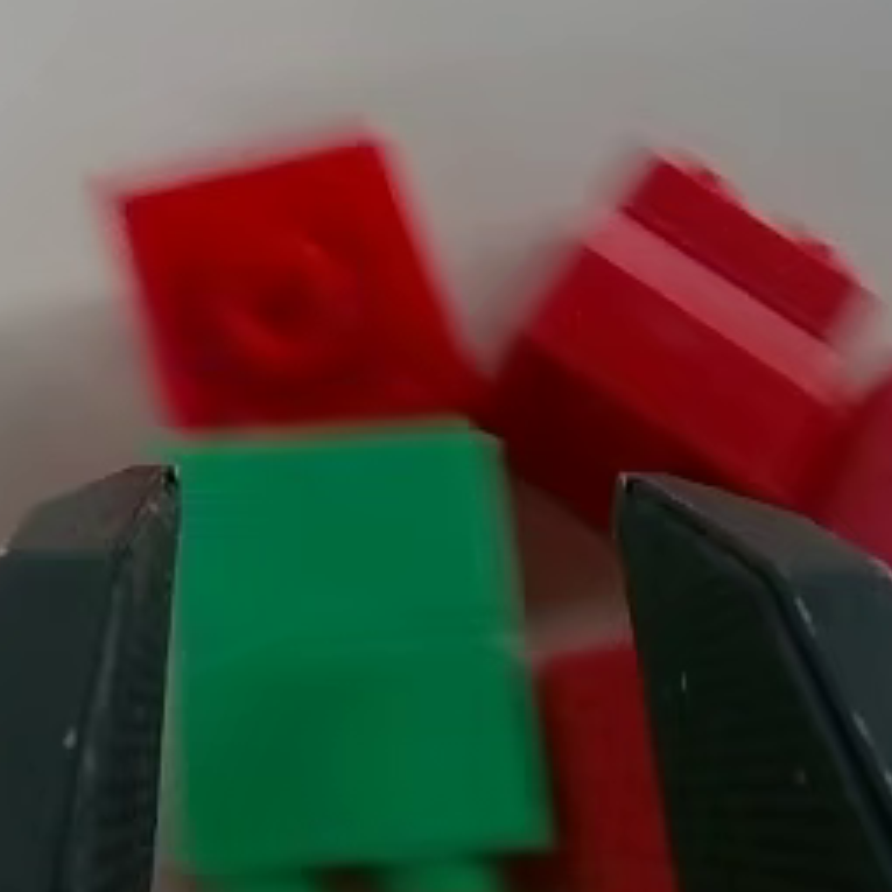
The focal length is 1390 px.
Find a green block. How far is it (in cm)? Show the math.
Pixel: (358, 732)
Edges: (343, 436), (366, 870)
Span in the image = sqrt((366 - 343)^2 + (870 - 436)^2) = 435 px
Physical span: about 4.1 cm
Distance from the camera = focal length * physical span / span in the image = 1390 * 4.1 / 435 = 13.1 cm
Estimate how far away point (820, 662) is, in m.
0.07
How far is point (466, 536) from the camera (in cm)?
13.3
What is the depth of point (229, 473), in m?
0.14
